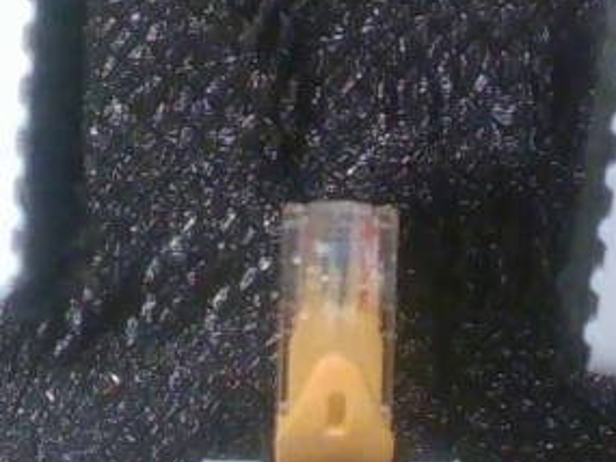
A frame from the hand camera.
- I need to know if the spot at (556, 361) is closer than 0.9 meters to the camera. True or false?
- True.
- Estimate the distance from the camera to the spot at (573, 169). In m, please.
- About 0.383 meters.
- Looking at this photo, what's the depth of the spot at (230, 251) in m?
- About 0.401 meters.
- The spot at (230, 251) and the spot at (567, 460): distance in m?
- About 0.117 meters.
- Let me know the depth of the spot at (418, 454). In m, please.
- About 0.380 meters.
